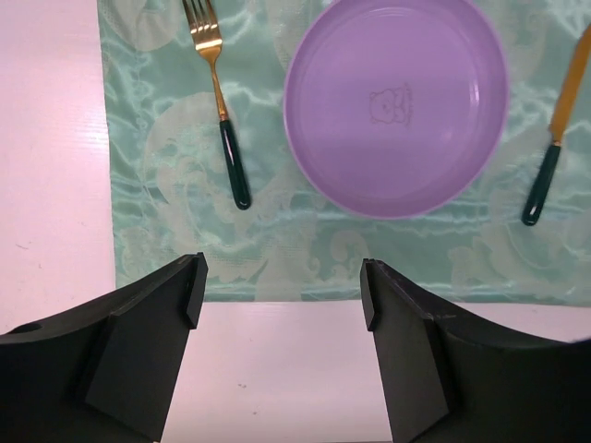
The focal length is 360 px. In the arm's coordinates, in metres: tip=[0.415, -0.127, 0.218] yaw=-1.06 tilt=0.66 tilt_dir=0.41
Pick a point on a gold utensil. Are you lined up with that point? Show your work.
Gold utensil: pixel (565, 103)
Going straight down, the gripper lands at: (273, 194)
Error right in the picture ≈ 0.275 m
Error up in the picture ≈ 0.086 m
Picture right, in the arm's axes = (cos(yaw), sin(yaw)) = (cos(-1.06), sin(-1.06)) = (0.489, -0.872)
Picture up, in the arm's axes = (-sin(yaw), cos(yaw)) = (0.872, 0.489)
Move = error right * picture right + error up * picture up = 0.275 * (0.489, -0.872) + 0.086 * (0.872, 0.489) = (0.209, -0.198) m
Target = tip + move = (0.415, -0.127) + (0.209, -0.198) = (0.624, -0.325) m
Length of the move = sqrt(0.209^2 + (-0.198)^2) = 0.288 m
Lined up (within 0.02 m)? 0.288 >= 0.02, so no
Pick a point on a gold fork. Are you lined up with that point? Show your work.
Gold fork: pixel (204, 28)
Going straight down, the gripper lands at: (273, 194)
Error right in the picture ≈ -0.057 m
Error up in the picture ≈ 0.142 m
Picture right, in the arm's axes = (cos(yaw), sin(yaw)) = (cos(-1.06), sin(-1.06)) = (0.489, -0.872)
Picture up, in the arm's axes = (-sin(yaw), cos(yaw)) = (0.872, 0.489)
Move = error right * picture right + error up * picture up = -0.057 * (0.489, -0.872) + 0.142 * (0.872, 0.489) = (0.096, 0.119) m
Target = tip + move = (0.415, -0.127) + (0.096, 0.119) = (0.511, -0.008) m
Length of the move = sqrt(0.096^2 + 0.119^2) = 0.153 m
Lined up (within 0.02 m)? 0.153 >= 0.02, so no
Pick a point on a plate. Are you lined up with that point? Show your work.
Plate: pixel (397, 99)
Going straight down, the gripper lands at: (273, 194)
Error right in the picture ≈ 0.112 m
Error up in the picture ≈ 0.087 m
Picture right, in the arm's axes = (cos(yaw), sin(yaw)) = (cos(-1.06), sin(-1.06)) = (0.489, -0.872)
Picture up, in the arm's axes = (-sin(yaw), cos(yaw)) = (0.872, 0.489)
Move = error right * picture right + error up * picture up = 0.112 * (0.489, -0.872) + 0.087 * (0.872, 0.489) = (0.131, -0.055) m
Target = tip + move = (0.415, -0.127) + (0.131, -0.055) = (0.546, -0.182) m
Length of the move = sqrt(0.131^2 + (-0.055)^2) = 0.142 m
Lined up (within 0.02 m)? 0.142 >= 0.02, so no
